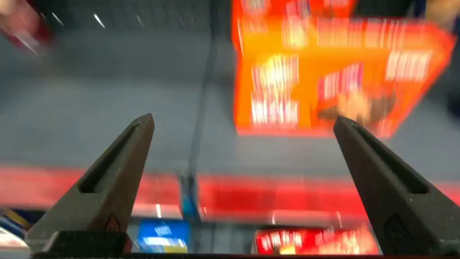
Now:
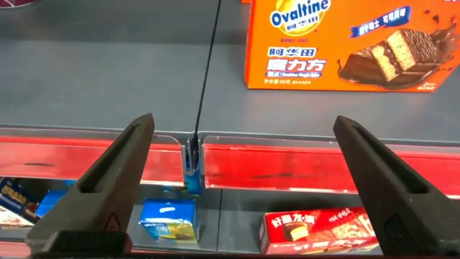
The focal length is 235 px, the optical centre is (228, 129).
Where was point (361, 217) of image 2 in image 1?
[345, 239]
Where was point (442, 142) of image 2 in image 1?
hidden
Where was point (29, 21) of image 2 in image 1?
[45, 62]
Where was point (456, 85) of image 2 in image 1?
[411, 127]
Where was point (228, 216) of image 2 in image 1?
[221, 236]
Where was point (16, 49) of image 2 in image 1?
[35, 89]
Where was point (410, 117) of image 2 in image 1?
hidden
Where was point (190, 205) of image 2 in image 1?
[184, 224]
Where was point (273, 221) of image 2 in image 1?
[262, 239]
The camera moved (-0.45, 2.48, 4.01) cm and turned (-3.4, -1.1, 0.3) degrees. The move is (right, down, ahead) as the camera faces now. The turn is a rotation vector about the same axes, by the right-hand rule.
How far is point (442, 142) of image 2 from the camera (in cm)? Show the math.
Match in image 1: hidden, so can't triangulate
Depth: about 19.6 cm
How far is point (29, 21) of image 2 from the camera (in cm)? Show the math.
Match in image 1: (45, 62)
Lens distortion: small
Corrected for the turn = (45, 62) rotated by (3.4, 1.1, -0.3) degrees = (48, 49)
Shift in y = 49 - 21 = 28 px
Pixels from centre = 49 - 129 = -80 px
Depth = (focal length * move down - pixels from centre * move ahead) / shift = (235 * 2.48 - (-80) * 4.01) / 28 = (582.8 - (-320.8)) / 28 = 903.6 / 28 = 32.3 cm
